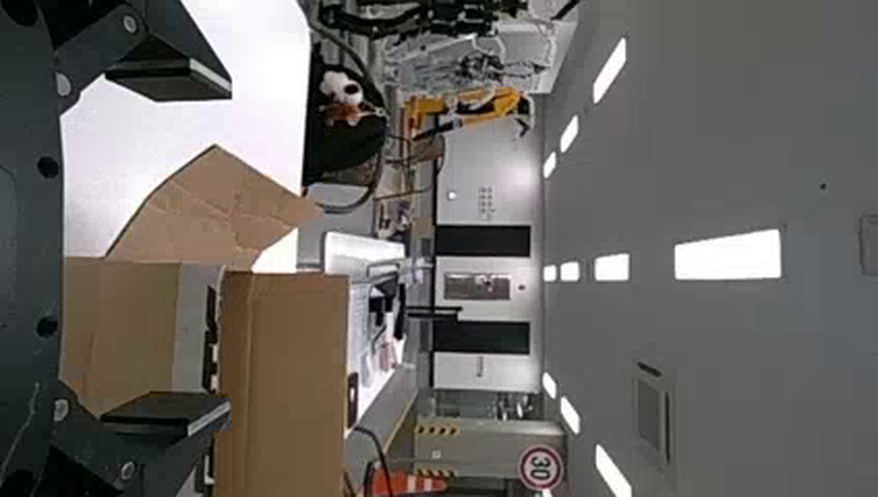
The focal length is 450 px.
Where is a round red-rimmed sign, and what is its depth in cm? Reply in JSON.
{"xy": [541, 464], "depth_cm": 458.0}
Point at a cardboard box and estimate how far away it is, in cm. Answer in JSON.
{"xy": [135, 309], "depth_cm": 19.1}
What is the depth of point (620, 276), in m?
4.97
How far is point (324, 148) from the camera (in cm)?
129.0
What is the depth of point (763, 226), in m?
2.56
